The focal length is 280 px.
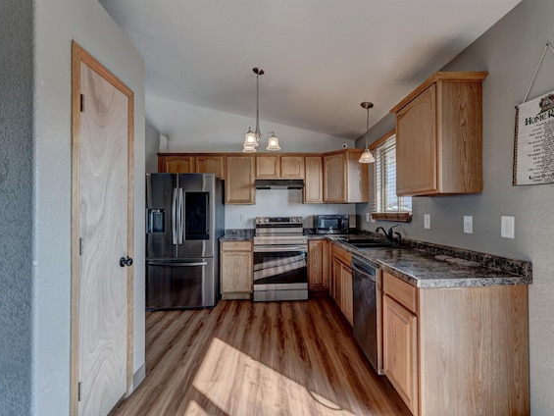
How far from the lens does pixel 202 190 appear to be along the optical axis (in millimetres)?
3663

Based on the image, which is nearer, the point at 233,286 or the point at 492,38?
the point at 492,38

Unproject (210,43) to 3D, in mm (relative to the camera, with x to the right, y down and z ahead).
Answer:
(-563, -1401, 2408)

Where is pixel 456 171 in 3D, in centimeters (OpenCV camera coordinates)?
(117, -24, 177)

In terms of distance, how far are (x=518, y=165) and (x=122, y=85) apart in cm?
240

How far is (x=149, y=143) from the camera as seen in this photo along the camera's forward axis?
4.20 meters

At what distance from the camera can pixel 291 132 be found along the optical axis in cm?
457

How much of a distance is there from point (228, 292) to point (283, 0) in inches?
133

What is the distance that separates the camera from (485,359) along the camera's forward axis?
1427mm

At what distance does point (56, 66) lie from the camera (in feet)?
4.17

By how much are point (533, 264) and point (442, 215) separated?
2.69 feet

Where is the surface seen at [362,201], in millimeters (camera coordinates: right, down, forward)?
(1238, -93, 3986)

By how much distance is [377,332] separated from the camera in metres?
1.98

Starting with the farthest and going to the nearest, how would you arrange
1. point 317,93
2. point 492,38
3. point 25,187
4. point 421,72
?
1. point 317,93
2. point 421,72
3. point 492,38
4. point 25,187

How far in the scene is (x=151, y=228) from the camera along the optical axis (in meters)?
3.62

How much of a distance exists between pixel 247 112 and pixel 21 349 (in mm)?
3743

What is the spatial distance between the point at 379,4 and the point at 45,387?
8.36 ft

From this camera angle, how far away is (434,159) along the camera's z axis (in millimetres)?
1787

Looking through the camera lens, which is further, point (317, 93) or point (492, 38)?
point (317, 93)

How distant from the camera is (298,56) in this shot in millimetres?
2367

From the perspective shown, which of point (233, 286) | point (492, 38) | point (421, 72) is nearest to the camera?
point (492, 38)

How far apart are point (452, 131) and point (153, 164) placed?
3.93 metres

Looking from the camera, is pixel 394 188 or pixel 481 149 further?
pixel 394 188
